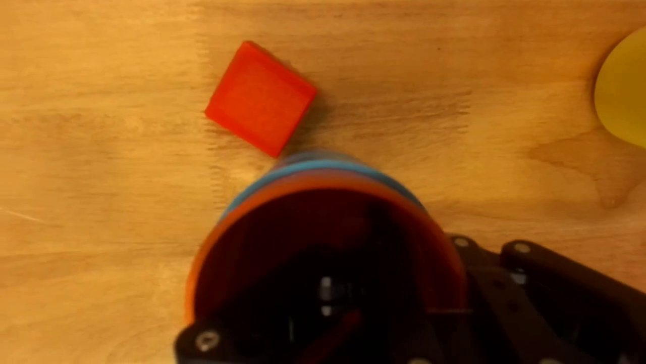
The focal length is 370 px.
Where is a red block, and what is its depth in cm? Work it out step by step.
Pixel: (263, 96)
Endpoints: (223, 75), (298, 122)
Apparent size = √((298 − 223)² + (122 − 75)²) = 89 px
Actual size ≈ 3.7 cm
Depth = focal length × actual size ÷ apparent size = 370 × 3.7 ÷ 89 = 15.4 cm
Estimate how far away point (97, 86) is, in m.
0.183
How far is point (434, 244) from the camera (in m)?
0.117
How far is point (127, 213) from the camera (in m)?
0.202
